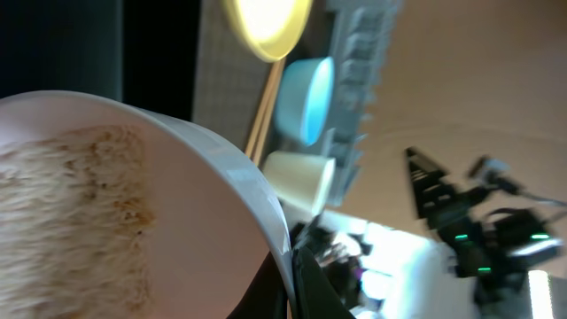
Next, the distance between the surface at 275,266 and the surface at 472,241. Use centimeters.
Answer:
Around 43.1cm
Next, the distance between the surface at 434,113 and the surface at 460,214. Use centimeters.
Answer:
Around 63.1cm
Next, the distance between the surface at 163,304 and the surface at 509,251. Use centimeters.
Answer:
Around 45.0cm
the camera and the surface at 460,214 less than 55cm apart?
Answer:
Yes
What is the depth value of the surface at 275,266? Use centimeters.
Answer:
Around 7.7cm
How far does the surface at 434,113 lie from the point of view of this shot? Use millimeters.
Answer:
Around 918mm
